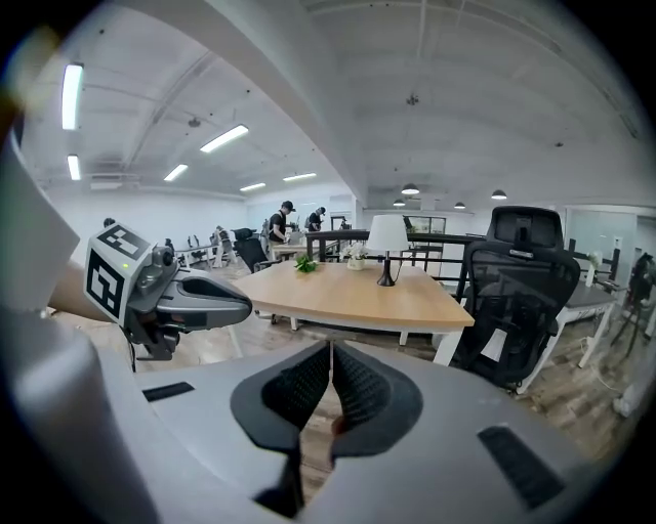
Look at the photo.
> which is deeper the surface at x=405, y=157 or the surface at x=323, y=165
surface at x=323, y=165
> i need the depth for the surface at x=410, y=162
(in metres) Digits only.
4.50
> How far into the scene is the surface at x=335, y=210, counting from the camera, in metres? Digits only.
5.89
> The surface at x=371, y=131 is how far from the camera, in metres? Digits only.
3.21
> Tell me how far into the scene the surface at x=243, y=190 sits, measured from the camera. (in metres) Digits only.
6.38
